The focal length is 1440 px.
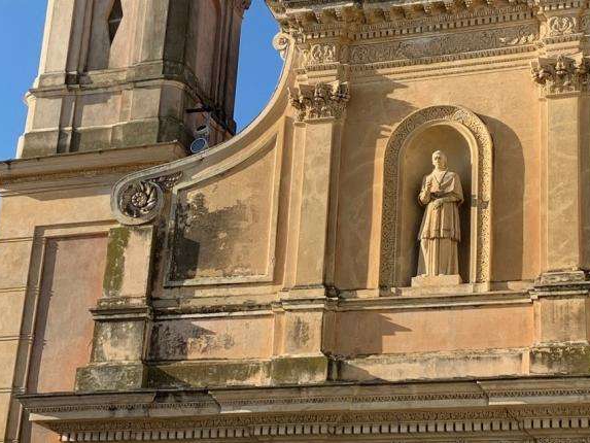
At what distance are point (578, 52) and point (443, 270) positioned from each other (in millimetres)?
2743

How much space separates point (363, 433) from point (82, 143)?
231 inches

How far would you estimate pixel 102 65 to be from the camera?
18656 millimetres

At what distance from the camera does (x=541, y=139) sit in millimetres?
15212

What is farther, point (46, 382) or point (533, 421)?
point (46, 382)

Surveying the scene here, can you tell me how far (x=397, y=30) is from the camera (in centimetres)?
1632

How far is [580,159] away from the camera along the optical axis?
585 inches

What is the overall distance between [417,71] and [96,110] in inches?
176

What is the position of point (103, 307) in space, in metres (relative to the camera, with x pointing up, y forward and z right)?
(-0.95, 15.90, -2.11)

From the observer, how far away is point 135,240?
16.2m

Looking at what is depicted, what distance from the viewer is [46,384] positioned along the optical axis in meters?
17.0

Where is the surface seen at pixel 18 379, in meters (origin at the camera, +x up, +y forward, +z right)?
(-1.88, 17.15, -3.30)

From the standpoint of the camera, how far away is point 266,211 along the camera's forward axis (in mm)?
16067

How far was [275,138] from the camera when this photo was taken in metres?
16.4

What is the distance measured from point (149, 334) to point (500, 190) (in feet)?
13.5

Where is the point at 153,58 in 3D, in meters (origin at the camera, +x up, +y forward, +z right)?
(2.06, 18.16, -1.78)

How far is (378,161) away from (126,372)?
3.58m

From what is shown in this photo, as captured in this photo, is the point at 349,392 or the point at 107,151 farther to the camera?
the point at 107,151

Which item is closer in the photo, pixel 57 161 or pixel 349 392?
pixel 349 392

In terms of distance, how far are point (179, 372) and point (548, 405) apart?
4036 mm

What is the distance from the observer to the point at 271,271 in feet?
51.4
